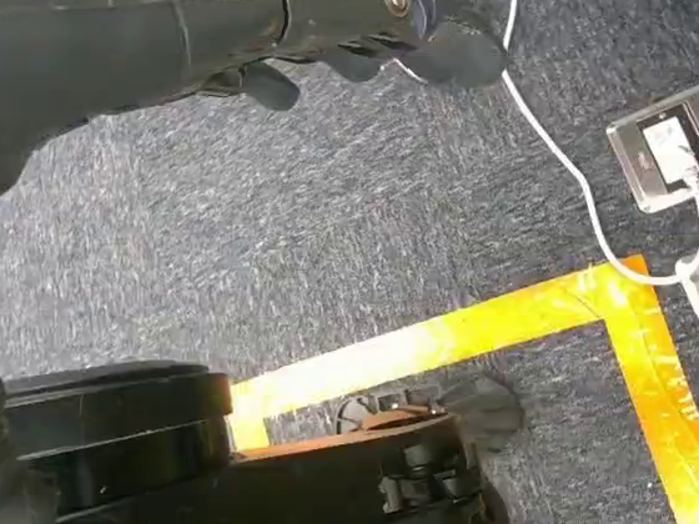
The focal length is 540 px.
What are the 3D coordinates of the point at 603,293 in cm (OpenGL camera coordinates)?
(28.3, -3.5, -57.6)

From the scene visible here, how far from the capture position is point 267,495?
18.7 centimetres

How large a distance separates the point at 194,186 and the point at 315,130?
0.234m

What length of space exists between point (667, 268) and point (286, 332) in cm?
49.3

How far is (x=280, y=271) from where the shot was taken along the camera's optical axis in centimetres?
78.7

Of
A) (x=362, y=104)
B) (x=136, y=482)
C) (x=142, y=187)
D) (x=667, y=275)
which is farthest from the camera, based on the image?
(x=142, y=187)

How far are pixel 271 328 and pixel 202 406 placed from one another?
596mm

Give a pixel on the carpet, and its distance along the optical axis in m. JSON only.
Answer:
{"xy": [350, 201], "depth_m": 0.746}

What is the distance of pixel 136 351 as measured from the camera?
91.0 centimetres

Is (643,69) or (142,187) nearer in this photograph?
(643,69)

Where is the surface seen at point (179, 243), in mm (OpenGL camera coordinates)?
(-274, 29, -886)

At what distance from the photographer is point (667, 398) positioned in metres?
0.534

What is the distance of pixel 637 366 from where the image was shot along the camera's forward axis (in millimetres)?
552

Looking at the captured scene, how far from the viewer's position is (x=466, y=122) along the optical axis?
680 mm

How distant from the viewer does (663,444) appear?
531mm

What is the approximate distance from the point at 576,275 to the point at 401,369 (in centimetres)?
24.4

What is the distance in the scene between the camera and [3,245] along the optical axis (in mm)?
1102

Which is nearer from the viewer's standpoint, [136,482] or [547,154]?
[136,482]
